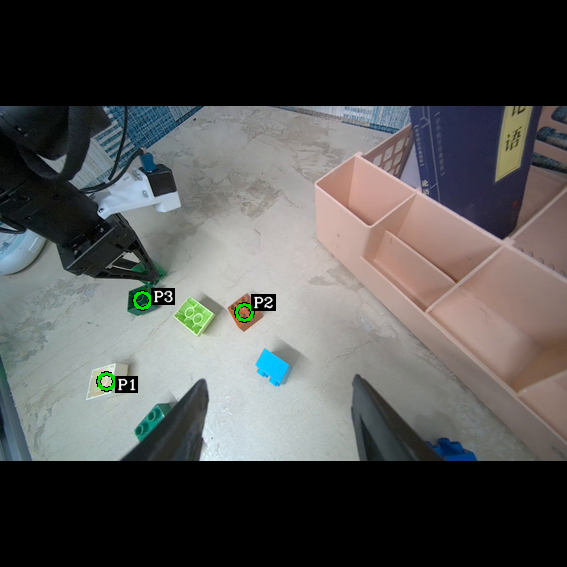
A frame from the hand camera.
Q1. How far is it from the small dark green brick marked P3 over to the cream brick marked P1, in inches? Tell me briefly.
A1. Best guess: 3.9 inches.

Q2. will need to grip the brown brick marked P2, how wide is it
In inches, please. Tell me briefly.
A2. Something like 1.2 inches.

